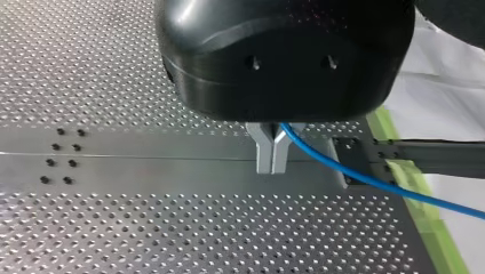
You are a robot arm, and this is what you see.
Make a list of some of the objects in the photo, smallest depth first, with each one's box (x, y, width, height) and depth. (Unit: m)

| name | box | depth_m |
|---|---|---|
| green tape | [367, 107, 102, 167] | 0.508 |
| black metal bracket | [366, 140, 119, 38] | 0.641 |

